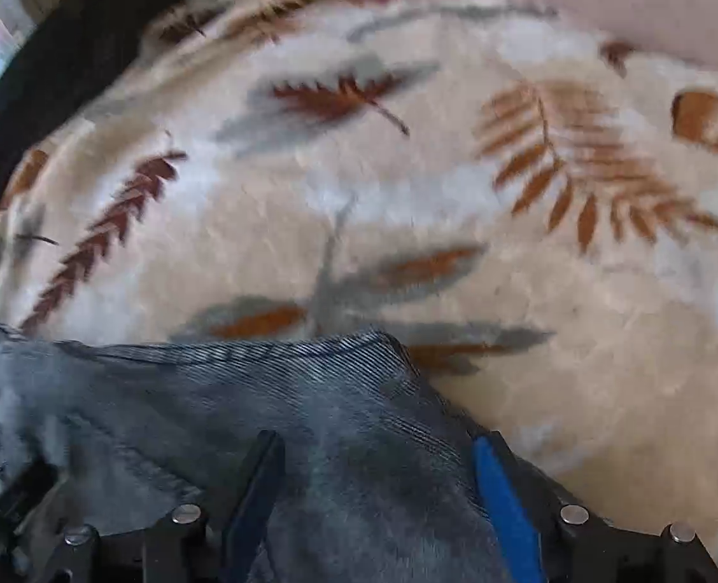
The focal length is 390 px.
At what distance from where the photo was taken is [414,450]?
117 millimetres

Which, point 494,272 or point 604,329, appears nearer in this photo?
point 604,329

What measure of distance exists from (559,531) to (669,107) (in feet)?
1.007

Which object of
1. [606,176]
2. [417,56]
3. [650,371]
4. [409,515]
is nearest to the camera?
[409,515]

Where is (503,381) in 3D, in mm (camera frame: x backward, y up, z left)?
(-144, -35, -56)

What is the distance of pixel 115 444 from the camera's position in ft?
0.416

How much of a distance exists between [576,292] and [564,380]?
0.041 metres

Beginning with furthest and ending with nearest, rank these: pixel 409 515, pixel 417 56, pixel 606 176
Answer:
pixel 417 56 > pixel 606 176 > pixel 409 515

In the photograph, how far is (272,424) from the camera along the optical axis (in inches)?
5.35

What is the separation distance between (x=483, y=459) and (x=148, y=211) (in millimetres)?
249

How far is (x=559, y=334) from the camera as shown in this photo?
0.481 feet

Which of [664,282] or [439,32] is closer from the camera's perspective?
[664,282]

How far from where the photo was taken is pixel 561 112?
0.211 metres

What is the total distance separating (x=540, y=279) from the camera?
0.161m

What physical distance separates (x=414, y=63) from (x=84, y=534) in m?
0.322

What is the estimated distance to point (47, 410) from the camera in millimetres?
132

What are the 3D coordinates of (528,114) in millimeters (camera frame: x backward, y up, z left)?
(-215, 115, -105)

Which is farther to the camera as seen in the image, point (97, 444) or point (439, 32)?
point (439, 32)

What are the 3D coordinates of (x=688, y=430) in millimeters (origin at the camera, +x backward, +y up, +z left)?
(-113, -54, -138)

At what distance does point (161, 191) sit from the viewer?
24.5cm

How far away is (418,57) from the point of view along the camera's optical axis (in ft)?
0.878

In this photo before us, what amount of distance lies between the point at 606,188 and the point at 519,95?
95mm

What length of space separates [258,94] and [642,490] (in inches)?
13.84
